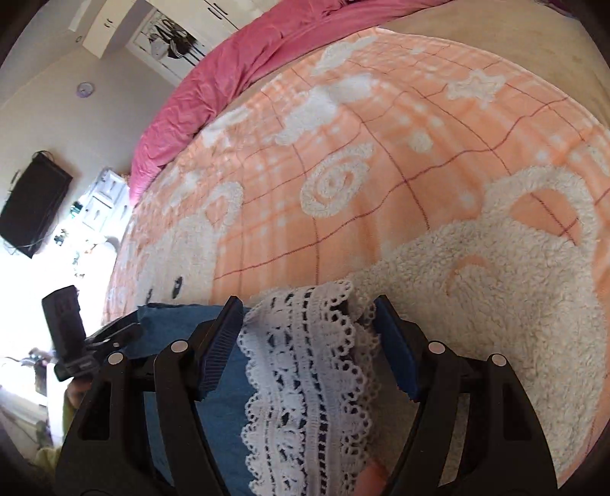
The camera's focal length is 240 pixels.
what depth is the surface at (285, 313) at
about 10.1 centimetres
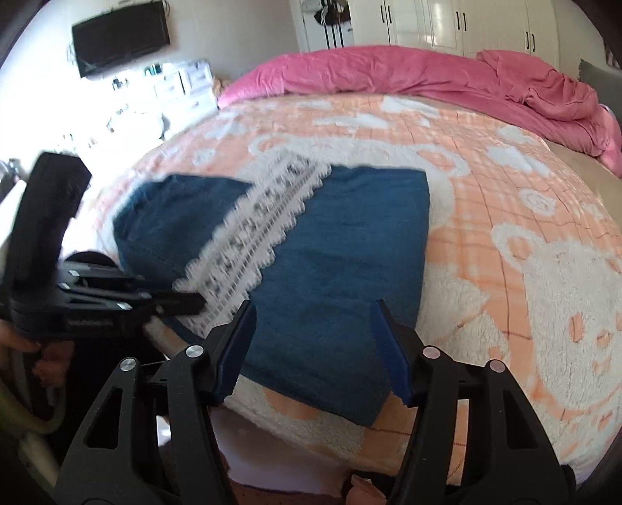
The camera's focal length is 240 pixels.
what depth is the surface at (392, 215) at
about 19.9 centimetres
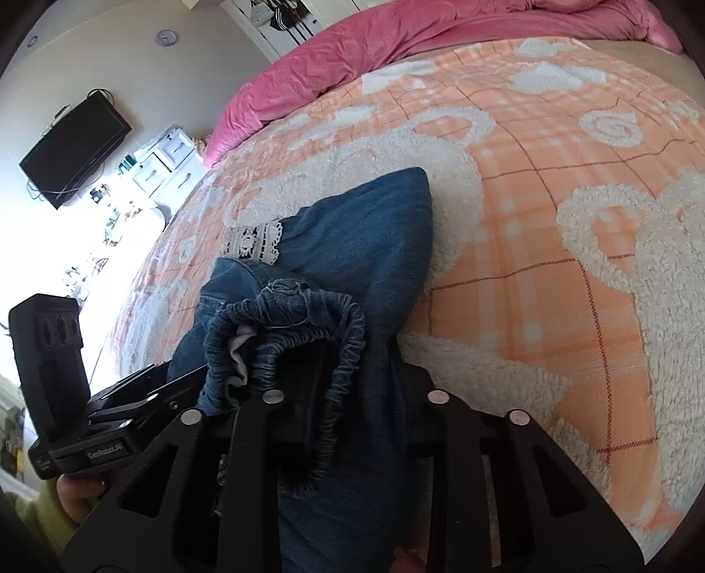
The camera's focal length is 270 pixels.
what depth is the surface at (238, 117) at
about 77.5 centimetres
